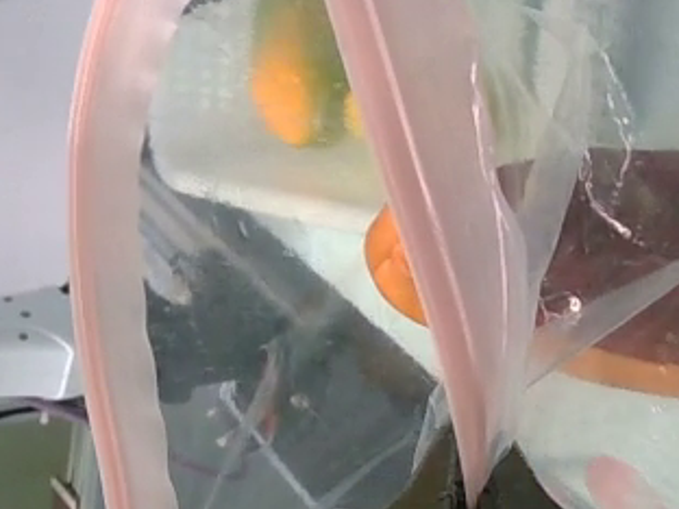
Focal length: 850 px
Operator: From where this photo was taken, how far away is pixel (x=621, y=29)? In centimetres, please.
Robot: 38.6cm
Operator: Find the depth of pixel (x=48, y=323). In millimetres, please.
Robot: 579mm
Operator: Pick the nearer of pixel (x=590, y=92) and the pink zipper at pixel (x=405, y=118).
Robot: the pink zipper at pixel (x=405, y=118)
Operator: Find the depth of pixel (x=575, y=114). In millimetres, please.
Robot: 372mm
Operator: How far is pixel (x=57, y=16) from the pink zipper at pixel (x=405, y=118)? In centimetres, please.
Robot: 76.9cm
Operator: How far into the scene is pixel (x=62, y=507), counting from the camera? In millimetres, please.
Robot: 1100mm
